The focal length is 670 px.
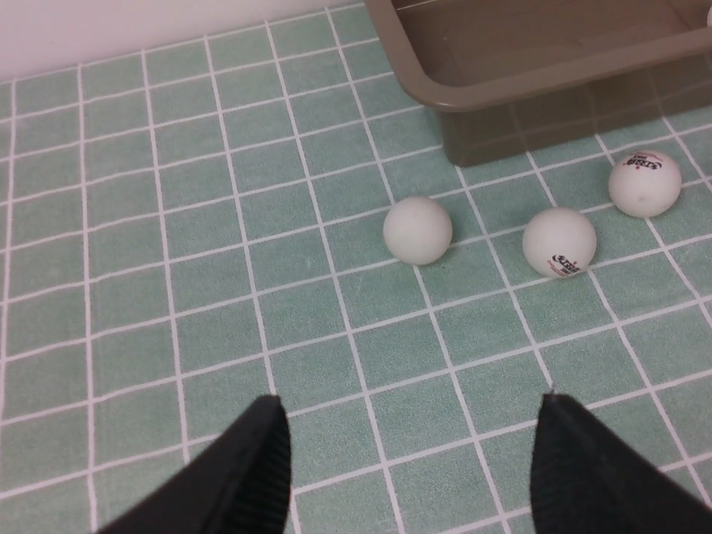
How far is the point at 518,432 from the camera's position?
0.338 m

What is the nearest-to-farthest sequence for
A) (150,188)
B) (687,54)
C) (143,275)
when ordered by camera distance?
(687,54)
(143,275)
(150,188)

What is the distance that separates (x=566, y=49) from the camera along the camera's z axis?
0.488 meters

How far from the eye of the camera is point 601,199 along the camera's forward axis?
41.2 centimetres

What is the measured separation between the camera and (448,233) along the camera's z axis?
38.0cm

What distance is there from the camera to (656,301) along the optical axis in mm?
370

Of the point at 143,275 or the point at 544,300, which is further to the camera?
the point at 143,275

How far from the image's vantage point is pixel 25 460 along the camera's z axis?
35.7 centimetres

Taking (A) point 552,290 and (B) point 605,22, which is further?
(B) point 605,22

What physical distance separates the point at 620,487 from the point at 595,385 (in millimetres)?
283

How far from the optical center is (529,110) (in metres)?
0.379

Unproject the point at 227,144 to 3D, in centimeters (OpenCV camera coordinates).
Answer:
(-8.8, -8.4, 46.8)

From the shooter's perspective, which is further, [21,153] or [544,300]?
[21,153]

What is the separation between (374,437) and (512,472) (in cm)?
7.1

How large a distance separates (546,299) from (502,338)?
0.120ft

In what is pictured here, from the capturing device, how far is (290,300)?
394 mm

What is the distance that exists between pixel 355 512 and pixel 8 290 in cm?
25.1

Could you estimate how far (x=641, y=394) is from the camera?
1.122 ft

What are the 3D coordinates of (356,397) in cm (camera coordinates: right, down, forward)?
(0.0, 7.0, 35.7)

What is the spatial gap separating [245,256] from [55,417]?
0.443 ft

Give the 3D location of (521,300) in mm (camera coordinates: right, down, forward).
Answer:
(95, 19, 379)

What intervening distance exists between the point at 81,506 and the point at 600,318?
28.8 centimetres

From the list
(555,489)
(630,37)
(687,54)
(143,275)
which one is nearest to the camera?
(555,489)
